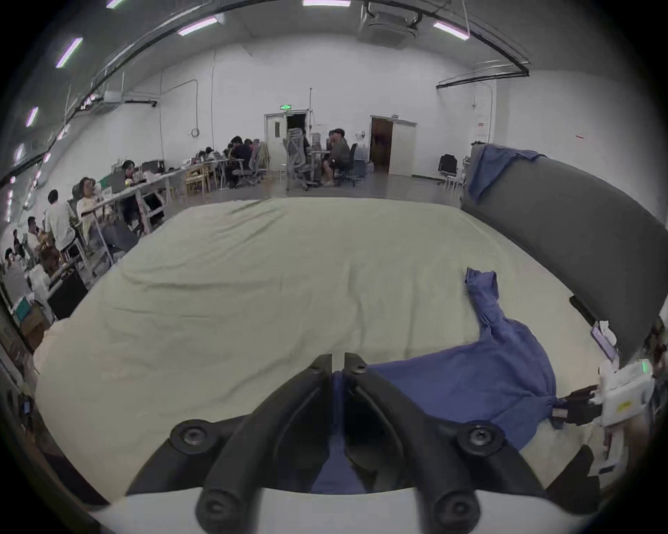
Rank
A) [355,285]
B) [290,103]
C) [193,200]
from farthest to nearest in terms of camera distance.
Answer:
[290,103] → [193,200] → [355,285]

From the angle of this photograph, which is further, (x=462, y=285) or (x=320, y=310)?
(x=462, y=285)

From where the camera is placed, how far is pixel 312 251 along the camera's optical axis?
2.051 ft

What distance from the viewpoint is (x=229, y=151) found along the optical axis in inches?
149.88

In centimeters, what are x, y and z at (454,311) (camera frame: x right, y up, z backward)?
(28.4, -10.5, -40.7)

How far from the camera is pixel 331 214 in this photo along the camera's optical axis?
92.6cm

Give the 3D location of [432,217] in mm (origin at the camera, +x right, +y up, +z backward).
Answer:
(542, 274, -992)

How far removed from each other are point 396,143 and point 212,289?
7477mm

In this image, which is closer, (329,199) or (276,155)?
(329,199)

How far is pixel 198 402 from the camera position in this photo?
0.219 m

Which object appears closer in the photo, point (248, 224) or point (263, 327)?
point (263, 327)

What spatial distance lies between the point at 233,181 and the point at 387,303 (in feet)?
16.128

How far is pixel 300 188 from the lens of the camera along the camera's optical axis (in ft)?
12.362

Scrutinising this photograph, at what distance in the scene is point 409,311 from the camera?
0.413 m

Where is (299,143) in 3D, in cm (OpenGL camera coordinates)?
(-61.7, 222.7, -310.0)

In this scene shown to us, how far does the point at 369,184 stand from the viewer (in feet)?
15.013

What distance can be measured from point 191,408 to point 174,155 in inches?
352.05

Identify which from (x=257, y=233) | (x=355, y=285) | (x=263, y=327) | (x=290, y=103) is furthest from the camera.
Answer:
(x=290, y=103)

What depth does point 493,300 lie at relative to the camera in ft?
1.265

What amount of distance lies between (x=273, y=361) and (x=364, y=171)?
6.048 meters

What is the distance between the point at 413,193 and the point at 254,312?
4.659 meters

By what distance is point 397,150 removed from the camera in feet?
19.944

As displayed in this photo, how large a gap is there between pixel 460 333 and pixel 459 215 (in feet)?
3.331
